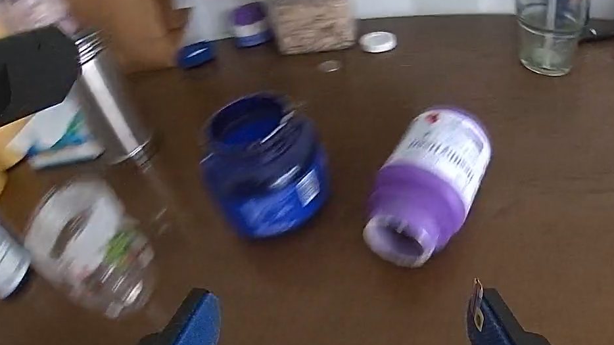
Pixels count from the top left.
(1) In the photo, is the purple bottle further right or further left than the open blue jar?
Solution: right
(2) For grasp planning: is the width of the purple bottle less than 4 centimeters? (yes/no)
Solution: no
